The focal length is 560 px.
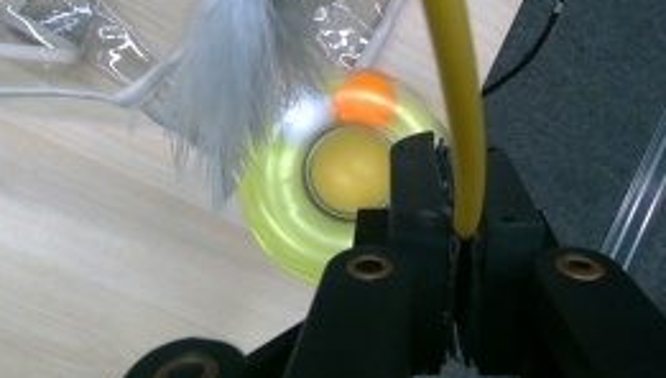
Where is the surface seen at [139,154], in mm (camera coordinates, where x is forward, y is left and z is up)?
(435, 145, 27)

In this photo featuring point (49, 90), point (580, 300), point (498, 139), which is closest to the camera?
point (580, 300)

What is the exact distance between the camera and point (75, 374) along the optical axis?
1.457 feet

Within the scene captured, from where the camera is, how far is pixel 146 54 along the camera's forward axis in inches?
16.81

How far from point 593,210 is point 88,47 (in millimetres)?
1087

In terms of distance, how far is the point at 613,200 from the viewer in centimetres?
118.8

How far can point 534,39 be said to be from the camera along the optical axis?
1.140 metres

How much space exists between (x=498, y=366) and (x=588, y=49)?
48.94 inches

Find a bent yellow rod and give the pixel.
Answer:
(435, 31)

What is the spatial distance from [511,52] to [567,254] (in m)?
1.161

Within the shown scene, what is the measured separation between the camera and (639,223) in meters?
1.198

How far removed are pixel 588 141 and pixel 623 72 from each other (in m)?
0.179

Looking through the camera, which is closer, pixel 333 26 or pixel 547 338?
pixel 547 338

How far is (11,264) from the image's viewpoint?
0.433 metres

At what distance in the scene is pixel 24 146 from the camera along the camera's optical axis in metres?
0.426

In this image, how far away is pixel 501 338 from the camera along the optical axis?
0.082 m

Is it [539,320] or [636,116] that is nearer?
[539,320]

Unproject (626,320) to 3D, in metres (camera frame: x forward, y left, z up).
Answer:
(0.060, -0.033, -0.015)
